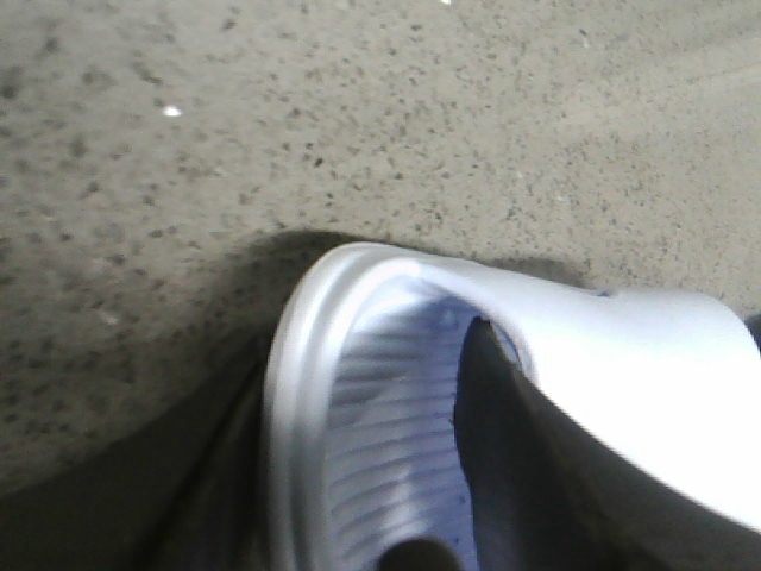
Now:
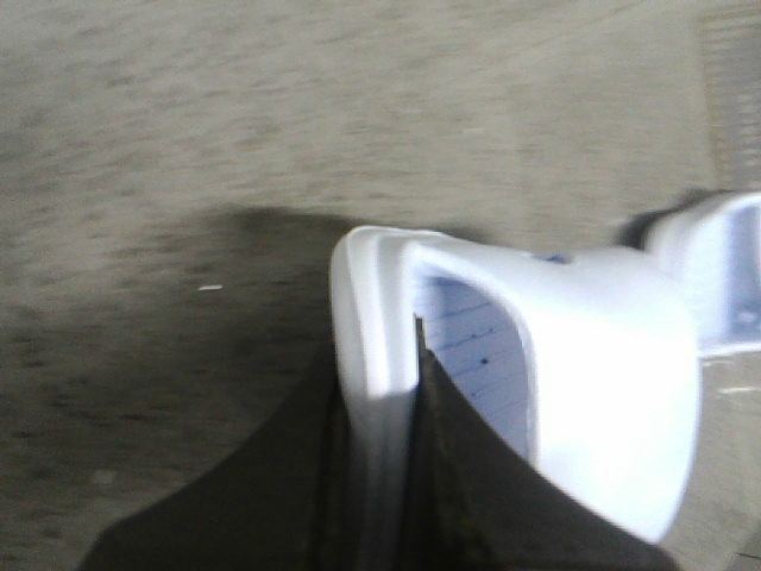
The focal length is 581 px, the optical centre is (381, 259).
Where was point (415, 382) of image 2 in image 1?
moved
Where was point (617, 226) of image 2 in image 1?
hidden
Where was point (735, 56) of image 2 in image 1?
out of view
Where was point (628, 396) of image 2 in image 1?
out of view
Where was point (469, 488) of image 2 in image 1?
on the gripper
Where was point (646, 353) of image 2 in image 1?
out of view
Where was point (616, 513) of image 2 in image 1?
out of view
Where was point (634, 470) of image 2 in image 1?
out of view
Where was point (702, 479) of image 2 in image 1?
out of view
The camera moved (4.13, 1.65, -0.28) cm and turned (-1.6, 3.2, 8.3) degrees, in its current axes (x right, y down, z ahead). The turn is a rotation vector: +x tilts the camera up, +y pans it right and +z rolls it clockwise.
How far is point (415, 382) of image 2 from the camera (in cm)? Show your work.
In image 1: it moved, so can't triangulate
Depth by eye ≈ 10.7 cm
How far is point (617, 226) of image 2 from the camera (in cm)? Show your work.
In image 1: hidden, so can't triangulate
Depth by eye ≈ 31.6 cm
